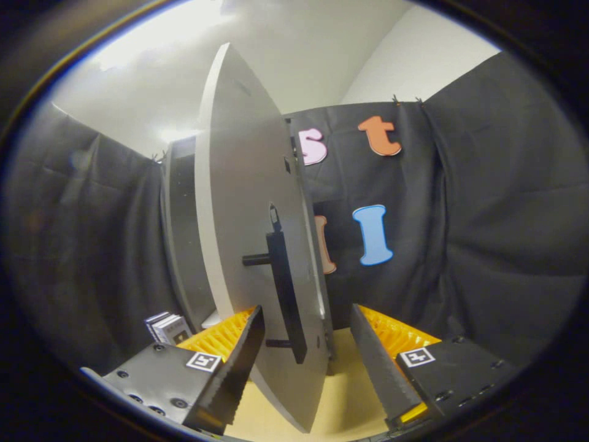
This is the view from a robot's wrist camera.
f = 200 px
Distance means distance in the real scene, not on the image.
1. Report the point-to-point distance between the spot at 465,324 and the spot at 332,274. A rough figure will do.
33 in
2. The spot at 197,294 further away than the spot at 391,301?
no
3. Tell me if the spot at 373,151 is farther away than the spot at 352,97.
no
